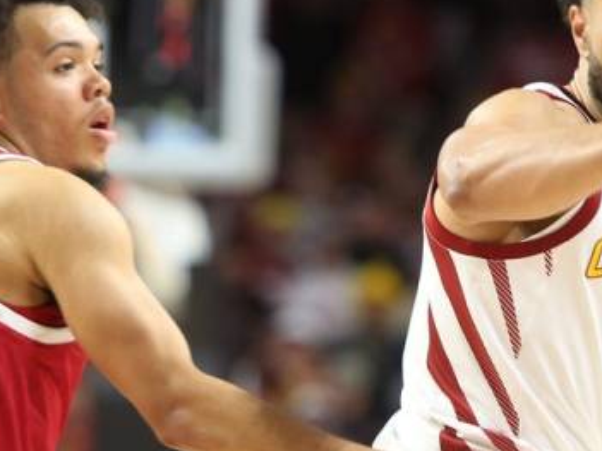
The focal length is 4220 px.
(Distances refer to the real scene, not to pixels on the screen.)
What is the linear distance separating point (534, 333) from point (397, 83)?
21.4 metres

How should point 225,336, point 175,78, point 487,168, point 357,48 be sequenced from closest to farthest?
point 487,168
point 175,78
point 225,336
point 357,48

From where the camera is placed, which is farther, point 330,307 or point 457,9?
point 457,9

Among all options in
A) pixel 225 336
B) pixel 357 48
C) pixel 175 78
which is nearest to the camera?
pixel 175 78

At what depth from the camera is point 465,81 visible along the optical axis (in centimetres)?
3076

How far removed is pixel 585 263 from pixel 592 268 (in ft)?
0.07

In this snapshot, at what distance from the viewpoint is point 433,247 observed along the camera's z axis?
9386 mm

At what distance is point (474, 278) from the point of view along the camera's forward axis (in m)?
9.20

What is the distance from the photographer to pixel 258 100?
739 inches

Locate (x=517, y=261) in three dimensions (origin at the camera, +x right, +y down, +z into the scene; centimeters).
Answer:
(47, 8, 911)

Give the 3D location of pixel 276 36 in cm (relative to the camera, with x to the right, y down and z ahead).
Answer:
(-18, -141, 3160)

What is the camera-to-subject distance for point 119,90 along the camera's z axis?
1844cm

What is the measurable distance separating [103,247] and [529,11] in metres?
23.7

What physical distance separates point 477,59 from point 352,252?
15.9 feet

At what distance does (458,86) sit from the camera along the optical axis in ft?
101

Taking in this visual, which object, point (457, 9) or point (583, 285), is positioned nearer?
point (583, 285)

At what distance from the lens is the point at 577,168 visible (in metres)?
8.08

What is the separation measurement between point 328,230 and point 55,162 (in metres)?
18.9

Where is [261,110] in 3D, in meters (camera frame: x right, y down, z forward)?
(-0.18, -0.51, 18.80)

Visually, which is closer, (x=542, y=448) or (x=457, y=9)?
(x=542, y=448)

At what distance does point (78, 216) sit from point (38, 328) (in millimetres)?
251

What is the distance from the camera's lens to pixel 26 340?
798 centimetres

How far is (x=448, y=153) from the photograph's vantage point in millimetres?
8676
